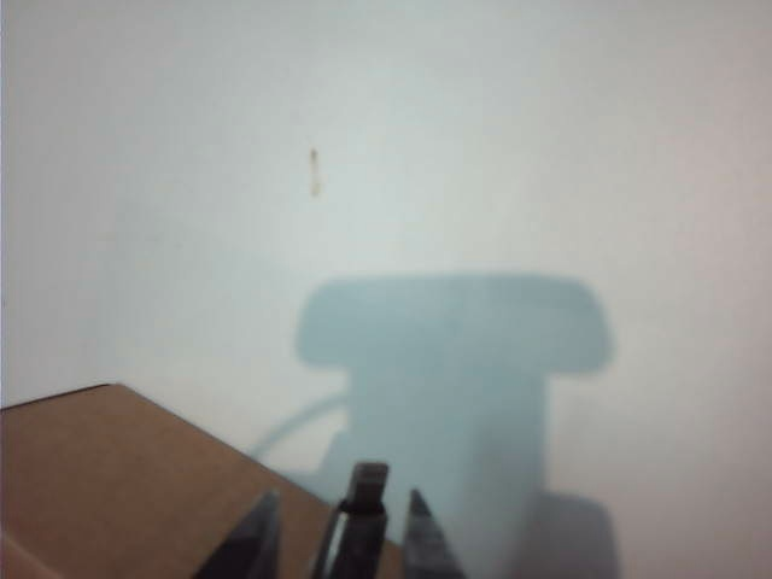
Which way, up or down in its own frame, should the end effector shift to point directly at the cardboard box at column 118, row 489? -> down
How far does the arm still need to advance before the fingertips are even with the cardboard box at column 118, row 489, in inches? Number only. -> 1.2
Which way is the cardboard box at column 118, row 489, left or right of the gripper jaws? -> left
